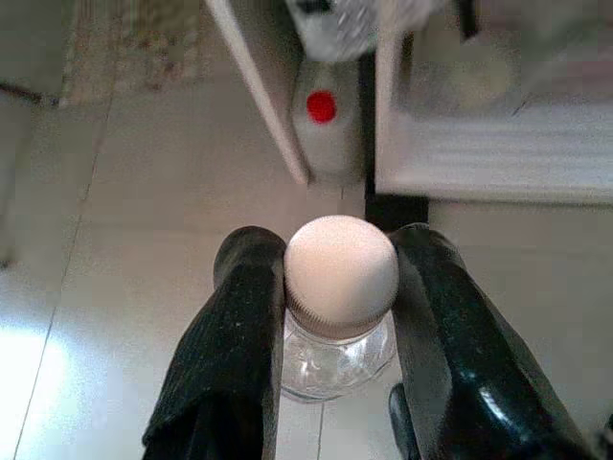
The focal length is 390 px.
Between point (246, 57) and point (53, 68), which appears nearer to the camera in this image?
point (246, 57)

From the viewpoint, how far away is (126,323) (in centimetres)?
74.8

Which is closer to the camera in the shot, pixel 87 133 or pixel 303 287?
pixel 303 287

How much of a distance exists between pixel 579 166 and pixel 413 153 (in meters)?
0.24

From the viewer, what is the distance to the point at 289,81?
0.51m

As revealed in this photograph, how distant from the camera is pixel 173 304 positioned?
2.421 ft

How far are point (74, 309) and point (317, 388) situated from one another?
82.4 centimetres

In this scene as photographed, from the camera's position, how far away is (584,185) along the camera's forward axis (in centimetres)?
57.6

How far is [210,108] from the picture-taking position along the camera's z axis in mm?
835

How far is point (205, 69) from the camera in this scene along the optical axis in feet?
2.83

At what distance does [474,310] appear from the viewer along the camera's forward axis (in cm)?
6.3

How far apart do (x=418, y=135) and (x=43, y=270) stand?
0.81 meters

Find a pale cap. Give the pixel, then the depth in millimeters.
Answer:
(340,264), 87 millimeters

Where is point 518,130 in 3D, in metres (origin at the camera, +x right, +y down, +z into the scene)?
(0.324, -0.152, 0.595)

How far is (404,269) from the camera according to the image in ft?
0.27

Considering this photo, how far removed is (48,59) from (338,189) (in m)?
0.83

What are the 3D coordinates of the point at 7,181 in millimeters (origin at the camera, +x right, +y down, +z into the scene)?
(-705, -110, 898)

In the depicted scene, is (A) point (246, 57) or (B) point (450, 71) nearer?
(A) point (246, 57)
